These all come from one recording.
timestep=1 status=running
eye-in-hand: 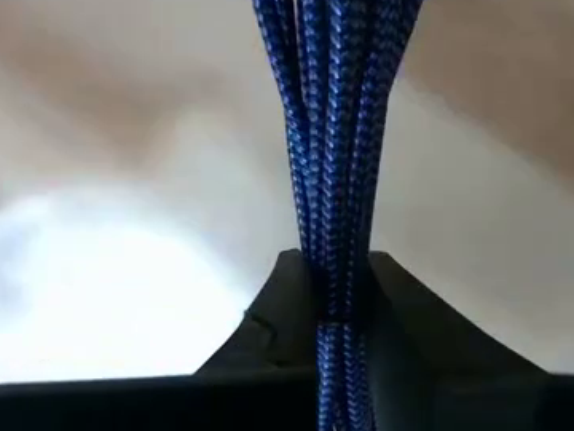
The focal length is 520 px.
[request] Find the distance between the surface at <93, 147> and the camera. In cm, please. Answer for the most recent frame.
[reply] 16.6 centimetres
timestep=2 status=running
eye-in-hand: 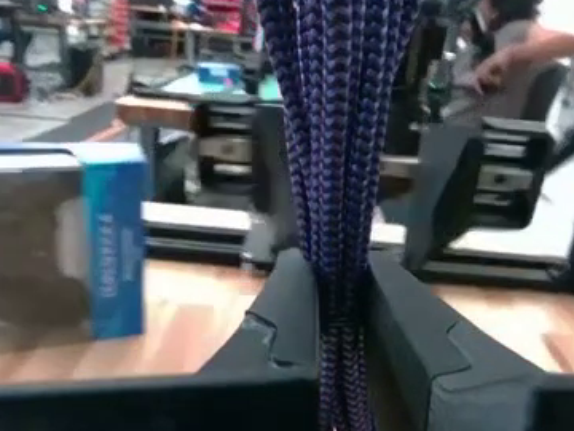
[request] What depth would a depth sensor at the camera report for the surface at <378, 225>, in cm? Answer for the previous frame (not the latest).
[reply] 13.7 centimetres
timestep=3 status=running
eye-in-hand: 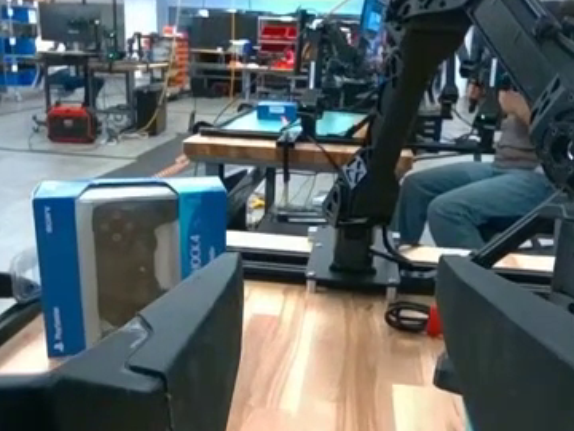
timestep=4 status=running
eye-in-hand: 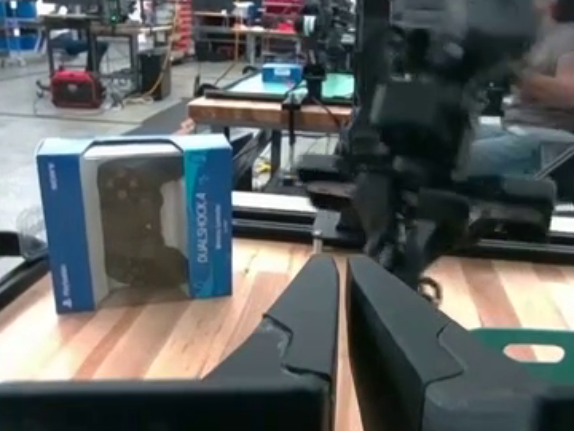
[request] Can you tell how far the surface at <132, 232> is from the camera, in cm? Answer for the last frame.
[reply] 53.4 centimetres
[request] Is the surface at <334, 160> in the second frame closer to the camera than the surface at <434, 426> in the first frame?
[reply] No
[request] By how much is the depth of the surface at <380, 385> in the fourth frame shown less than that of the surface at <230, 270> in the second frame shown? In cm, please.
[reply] 52.5 centimetres
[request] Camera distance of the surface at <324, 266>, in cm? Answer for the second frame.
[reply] 9.5 centimetres
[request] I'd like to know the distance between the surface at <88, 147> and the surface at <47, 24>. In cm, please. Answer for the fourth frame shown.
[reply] 480.2 centimetres
